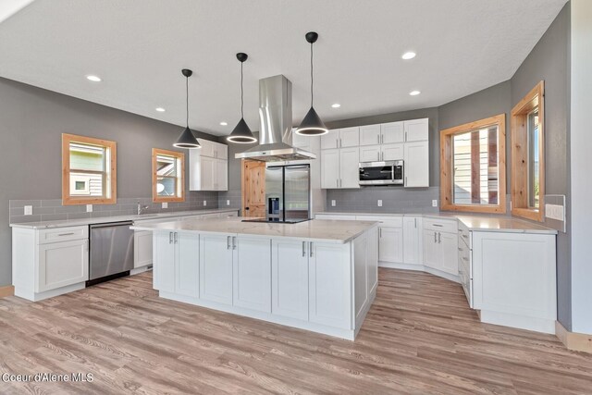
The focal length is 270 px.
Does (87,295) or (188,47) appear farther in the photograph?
(87,295)

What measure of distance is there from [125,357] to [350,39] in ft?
10.9

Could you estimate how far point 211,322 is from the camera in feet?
8.82

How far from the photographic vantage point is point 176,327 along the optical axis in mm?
2584

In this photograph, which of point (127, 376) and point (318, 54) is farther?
point (318, 54)

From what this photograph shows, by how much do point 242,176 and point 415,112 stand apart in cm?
386

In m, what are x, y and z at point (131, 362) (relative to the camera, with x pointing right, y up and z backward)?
(-1.24, -1.24, -2.05)

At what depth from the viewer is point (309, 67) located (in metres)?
3.12

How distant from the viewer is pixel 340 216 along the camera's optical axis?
4.77 meters

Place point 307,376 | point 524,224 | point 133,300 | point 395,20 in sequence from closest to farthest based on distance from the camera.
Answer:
point 307,376
point 395,20
point 524,224
point 133,300

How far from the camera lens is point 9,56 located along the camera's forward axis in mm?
2873

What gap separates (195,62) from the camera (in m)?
3.03

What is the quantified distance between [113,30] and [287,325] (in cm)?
313

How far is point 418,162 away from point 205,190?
4318 mm

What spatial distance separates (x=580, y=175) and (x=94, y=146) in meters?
5.87

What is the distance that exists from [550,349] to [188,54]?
165 inches

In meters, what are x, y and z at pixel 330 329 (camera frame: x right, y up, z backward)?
(0.31, -1.17, -2.42)

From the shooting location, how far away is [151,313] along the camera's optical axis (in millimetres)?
2908

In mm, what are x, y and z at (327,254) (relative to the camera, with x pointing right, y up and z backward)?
(281, -505, -2404)

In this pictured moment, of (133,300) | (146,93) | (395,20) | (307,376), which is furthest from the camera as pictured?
(146,93)

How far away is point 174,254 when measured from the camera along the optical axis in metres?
3.21

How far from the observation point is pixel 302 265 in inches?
98.7

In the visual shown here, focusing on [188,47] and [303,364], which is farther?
[188,47]
